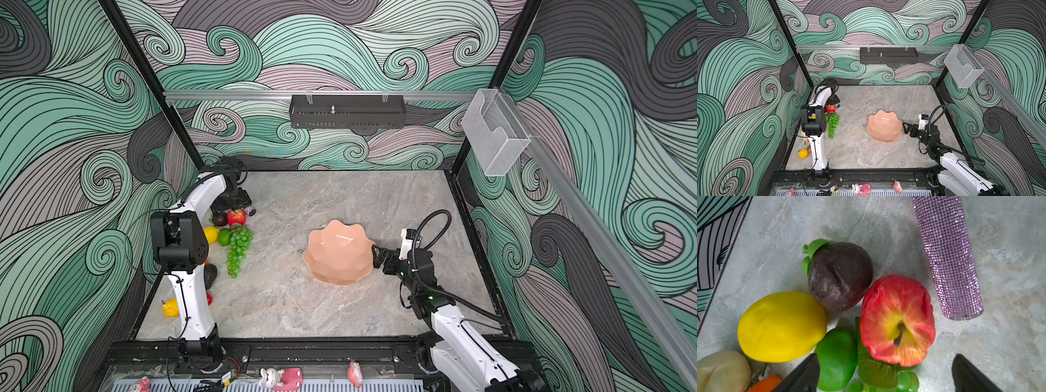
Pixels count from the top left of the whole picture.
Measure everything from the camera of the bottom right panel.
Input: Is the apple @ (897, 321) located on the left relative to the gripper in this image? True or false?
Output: False
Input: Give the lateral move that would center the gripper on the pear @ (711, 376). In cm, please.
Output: 19.1 centimeters left
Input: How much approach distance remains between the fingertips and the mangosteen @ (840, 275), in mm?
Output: 51 millimeters
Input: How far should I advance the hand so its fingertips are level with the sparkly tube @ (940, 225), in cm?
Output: 6.8 centimeters
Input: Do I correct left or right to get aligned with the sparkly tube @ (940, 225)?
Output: Right
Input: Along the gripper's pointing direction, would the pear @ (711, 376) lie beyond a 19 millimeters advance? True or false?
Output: True
